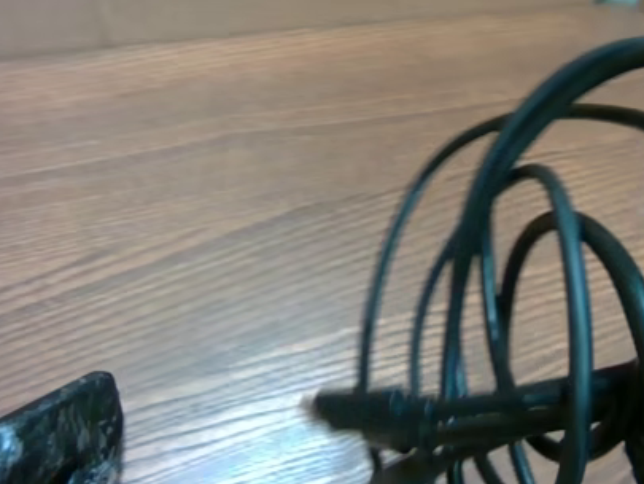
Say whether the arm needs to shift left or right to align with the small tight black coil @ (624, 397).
Right.
